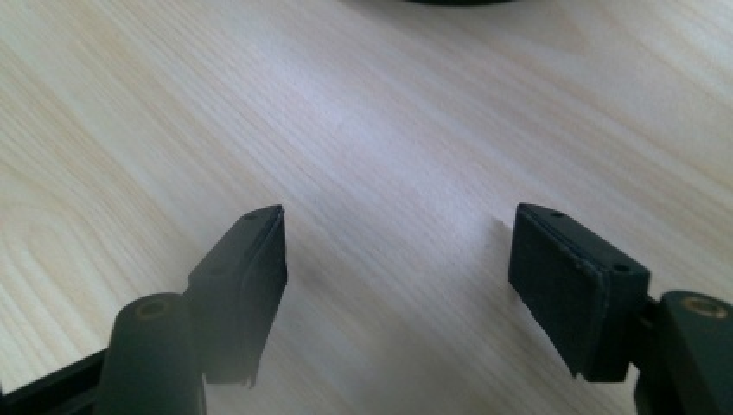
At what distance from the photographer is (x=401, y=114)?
0.121m

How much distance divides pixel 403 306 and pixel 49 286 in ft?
0.368

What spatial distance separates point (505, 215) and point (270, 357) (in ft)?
0.267

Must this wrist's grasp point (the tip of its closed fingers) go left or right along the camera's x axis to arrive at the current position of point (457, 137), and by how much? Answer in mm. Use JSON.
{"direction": "right", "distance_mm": 20}

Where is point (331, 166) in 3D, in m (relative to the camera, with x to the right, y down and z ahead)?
(-0.011, -0.013, 0.120)

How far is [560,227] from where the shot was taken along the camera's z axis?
77 mm

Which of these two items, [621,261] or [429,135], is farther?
[429,135]

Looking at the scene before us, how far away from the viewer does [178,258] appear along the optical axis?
0.386ft

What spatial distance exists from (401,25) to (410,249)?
7.6 cm

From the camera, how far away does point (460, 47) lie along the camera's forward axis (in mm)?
124

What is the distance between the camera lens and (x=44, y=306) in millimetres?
117

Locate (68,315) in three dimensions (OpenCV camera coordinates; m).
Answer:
(-0.093, 0.034, 0.116)

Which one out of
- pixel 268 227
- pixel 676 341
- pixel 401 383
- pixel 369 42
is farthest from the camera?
pixel 369 42

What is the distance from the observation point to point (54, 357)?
0.114 meters

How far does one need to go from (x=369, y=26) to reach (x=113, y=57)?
0.304ft

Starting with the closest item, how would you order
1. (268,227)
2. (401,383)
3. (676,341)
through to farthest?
1. (676,341)
2. (268,227)
3. (401,383)

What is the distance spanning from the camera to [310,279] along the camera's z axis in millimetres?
113

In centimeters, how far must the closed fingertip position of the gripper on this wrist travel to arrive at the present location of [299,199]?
3.1

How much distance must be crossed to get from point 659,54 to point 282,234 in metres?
0.130

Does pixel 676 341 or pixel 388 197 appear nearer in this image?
pixel 676 341

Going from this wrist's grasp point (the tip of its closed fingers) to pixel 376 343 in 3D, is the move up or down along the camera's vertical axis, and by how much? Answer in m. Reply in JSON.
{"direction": "down", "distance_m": 0.033}

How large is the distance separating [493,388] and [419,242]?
0.147ft

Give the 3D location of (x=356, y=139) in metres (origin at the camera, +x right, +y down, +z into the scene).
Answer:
(-0.003, -0.022, 0.121)

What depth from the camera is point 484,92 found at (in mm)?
121

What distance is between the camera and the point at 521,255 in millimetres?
86

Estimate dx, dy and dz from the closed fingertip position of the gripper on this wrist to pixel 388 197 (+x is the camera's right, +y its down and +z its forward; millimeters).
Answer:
(-2, -9, 4)
